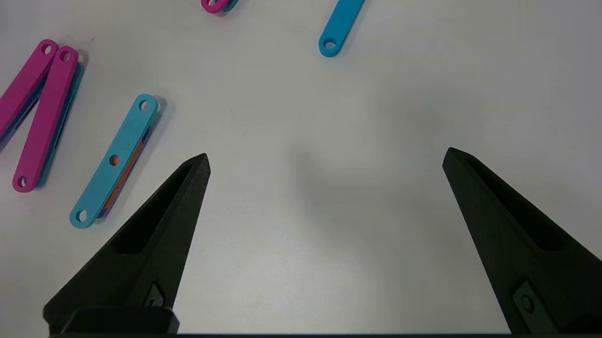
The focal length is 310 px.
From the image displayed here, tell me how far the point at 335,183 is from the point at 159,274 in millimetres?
161

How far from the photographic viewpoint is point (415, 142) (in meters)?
0.227

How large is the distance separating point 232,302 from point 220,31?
0.722 ft

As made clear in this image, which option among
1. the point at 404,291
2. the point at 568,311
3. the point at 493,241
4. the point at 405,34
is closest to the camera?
the point at 568,311

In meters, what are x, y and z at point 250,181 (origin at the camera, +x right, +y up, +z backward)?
(-0.041, -0.007, -0.238)

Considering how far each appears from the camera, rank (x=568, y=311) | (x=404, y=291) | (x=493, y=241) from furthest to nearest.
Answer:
1. (x=404, y=291)
2. (x=493, y=241)
3. (x=568, y=311)

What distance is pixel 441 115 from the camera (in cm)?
22.8

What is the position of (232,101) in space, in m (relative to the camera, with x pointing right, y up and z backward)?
(-0.058, 0.059, -0.249)

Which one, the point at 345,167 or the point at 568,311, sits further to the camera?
the point at 345,167

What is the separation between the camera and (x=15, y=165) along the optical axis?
26.6cm

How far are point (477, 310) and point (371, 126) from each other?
14.7cm

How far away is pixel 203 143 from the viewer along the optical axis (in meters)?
0.247

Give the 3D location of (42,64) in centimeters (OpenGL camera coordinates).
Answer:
(-22.6, 9.4, -26.3)

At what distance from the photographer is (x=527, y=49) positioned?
22.7 cm

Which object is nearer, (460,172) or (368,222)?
(460,172)

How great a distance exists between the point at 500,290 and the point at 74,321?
0.359 feet

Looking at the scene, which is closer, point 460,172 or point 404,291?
point 460,172

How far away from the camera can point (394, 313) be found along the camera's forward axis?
0.211 metres

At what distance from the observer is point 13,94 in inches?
10.31

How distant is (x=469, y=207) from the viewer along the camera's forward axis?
0.107 meters

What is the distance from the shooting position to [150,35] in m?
0.267

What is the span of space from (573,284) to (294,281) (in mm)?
176

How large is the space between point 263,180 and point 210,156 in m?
0.048
